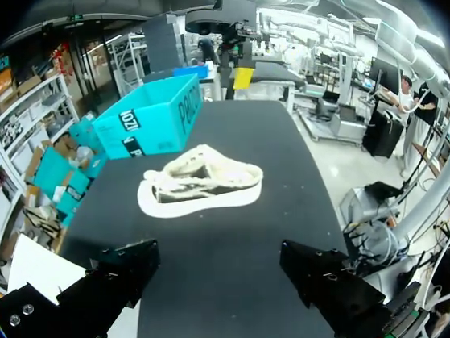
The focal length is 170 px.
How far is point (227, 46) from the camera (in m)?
0.217
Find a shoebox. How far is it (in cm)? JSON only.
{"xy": [152, 120], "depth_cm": 40.9}
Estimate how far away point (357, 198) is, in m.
0.785
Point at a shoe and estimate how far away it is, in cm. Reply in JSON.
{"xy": [202, 179], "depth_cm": 27.6}
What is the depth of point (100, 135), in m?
0.437
